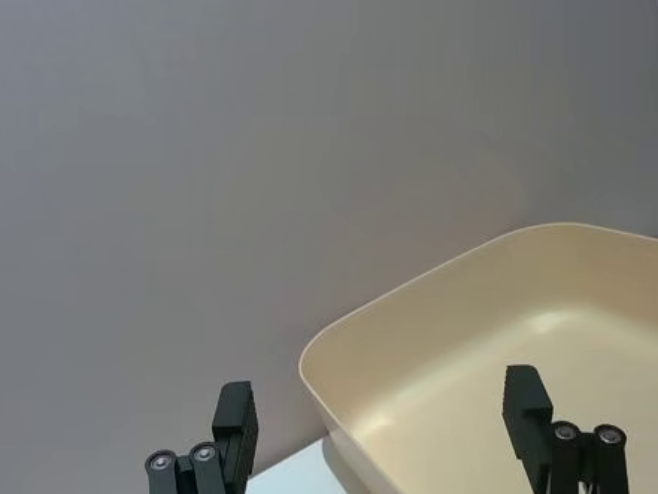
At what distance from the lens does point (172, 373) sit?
0.360 meters

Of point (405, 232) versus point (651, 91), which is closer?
point (405, 232)

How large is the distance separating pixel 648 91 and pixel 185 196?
40.1 cm

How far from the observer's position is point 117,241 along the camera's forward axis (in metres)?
0.328

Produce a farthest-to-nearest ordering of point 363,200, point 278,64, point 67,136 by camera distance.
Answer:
point 363,200, point 278,64, point 67,136

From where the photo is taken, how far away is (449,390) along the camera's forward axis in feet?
1.325

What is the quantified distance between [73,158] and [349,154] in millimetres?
163

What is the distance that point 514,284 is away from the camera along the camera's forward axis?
0.452 m

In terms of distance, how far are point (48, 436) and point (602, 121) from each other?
46.3 centimetres

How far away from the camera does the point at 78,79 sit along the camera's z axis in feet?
0.989

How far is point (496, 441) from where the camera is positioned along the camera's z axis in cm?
35.1

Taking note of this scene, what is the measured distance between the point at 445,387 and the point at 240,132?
0.722 feet

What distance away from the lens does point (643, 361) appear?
0.386 m

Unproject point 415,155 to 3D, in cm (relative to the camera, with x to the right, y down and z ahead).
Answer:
(5.9, -6.2, 40.5)

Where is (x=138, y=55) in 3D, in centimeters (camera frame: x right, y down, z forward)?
(-9.8, -9.8, 31.2)

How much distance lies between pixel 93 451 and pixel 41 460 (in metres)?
0.028

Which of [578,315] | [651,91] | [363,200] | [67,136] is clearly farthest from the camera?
[651,91]

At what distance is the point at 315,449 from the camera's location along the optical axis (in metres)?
0.410

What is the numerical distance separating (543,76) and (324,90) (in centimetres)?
18.4

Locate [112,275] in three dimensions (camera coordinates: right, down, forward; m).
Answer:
(-0.120, 0.016, 0.330)

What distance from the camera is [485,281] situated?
43.8 cm

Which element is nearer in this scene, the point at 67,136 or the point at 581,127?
the point at 67,136

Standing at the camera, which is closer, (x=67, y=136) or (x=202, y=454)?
(x=202, y=454)
